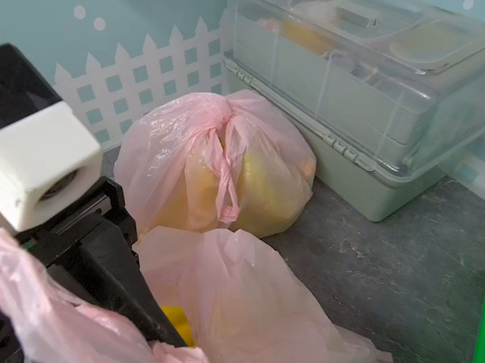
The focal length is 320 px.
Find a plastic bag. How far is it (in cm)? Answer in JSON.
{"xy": [215, 166], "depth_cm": 36.1}
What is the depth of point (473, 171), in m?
0.559
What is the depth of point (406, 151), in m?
0.401
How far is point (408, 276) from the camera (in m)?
0.454
